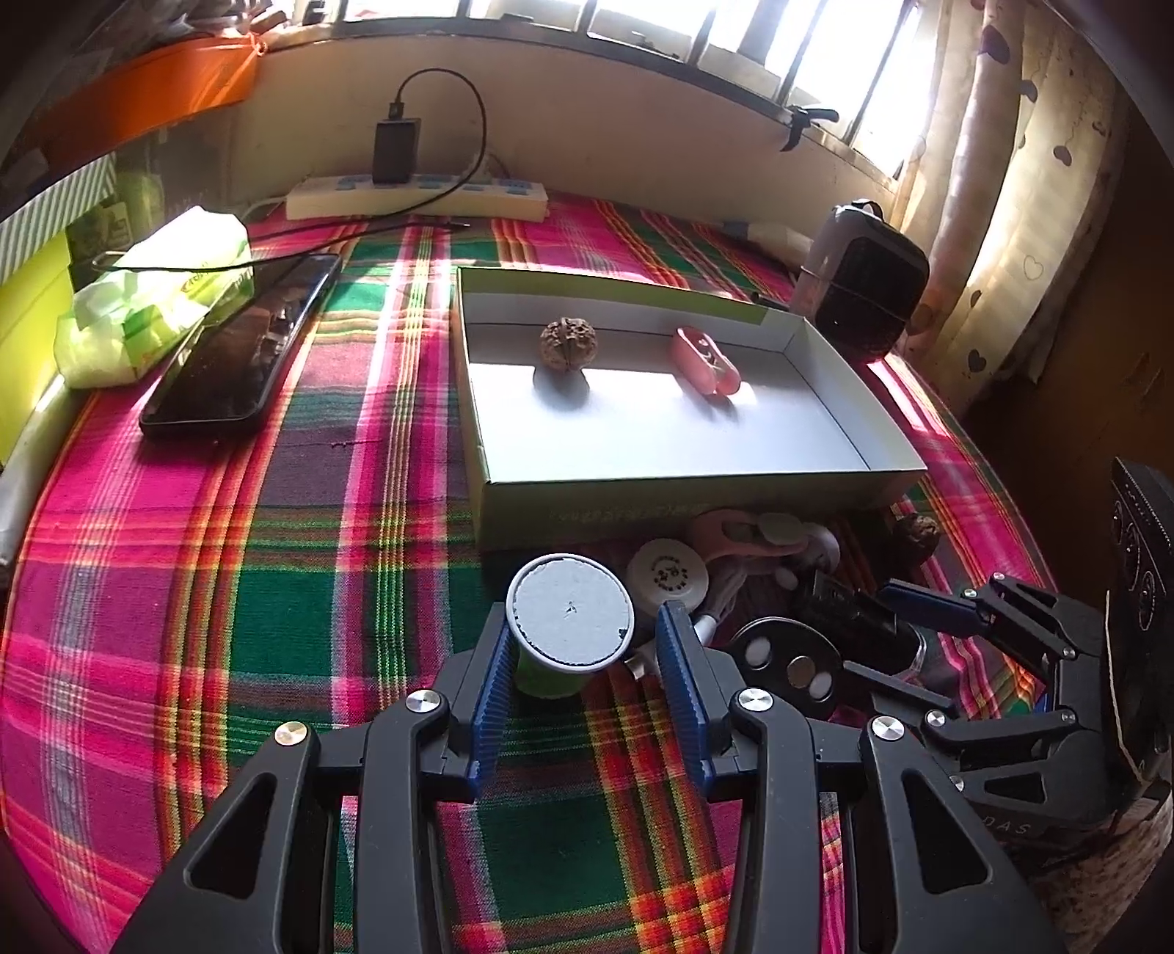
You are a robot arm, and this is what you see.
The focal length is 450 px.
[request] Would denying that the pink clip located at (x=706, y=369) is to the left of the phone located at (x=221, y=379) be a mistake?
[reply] no
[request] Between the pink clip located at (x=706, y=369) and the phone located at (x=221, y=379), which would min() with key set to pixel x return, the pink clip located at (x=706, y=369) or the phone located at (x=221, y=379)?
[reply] the phone
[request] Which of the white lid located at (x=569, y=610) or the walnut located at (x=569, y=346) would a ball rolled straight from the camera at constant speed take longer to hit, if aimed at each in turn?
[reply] the walnut
